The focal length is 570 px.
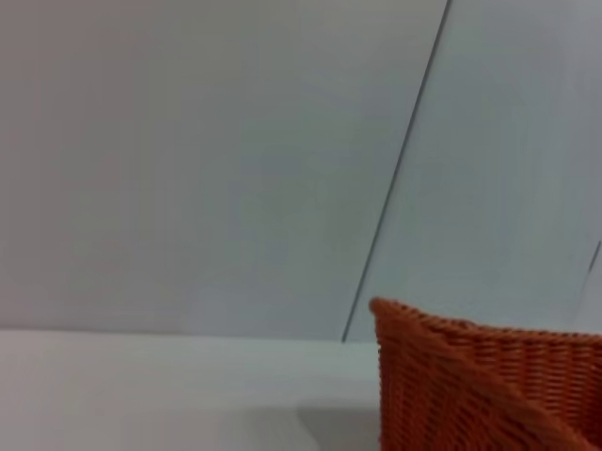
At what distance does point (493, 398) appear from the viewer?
29.7 centimetres

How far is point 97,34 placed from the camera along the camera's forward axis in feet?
1.477

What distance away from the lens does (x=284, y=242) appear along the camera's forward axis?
0.576m

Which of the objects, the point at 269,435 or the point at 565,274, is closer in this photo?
the point at 269,435

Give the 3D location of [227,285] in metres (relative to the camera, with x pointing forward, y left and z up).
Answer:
(0.567, 0.067, -0.057)

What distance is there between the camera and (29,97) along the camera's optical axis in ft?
1.469

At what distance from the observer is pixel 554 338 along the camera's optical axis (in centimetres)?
52.8

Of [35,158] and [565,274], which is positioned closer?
[35,158]

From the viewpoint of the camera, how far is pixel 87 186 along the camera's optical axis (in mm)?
486

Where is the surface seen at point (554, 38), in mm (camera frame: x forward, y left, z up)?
(620, -278, 204)

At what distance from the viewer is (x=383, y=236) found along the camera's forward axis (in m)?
0.620

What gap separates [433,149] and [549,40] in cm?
17.3

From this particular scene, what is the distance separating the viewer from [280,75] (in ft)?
1.694

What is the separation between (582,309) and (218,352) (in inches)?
20.61

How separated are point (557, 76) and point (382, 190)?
0.239 metres

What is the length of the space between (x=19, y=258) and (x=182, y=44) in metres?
0.225

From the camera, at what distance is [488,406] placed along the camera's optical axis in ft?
0.989

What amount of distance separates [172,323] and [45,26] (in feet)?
0.929

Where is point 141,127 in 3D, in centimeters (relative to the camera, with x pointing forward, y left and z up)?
(48.6, 12.9, 8.5)

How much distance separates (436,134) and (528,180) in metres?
0.149
